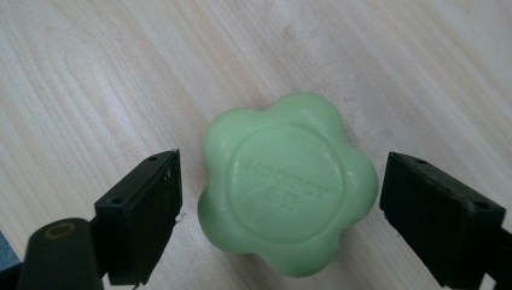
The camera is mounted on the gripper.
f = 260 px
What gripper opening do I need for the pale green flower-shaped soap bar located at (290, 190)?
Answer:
0.057 meters
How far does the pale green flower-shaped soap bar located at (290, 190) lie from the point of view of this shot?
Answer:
0.085 meters
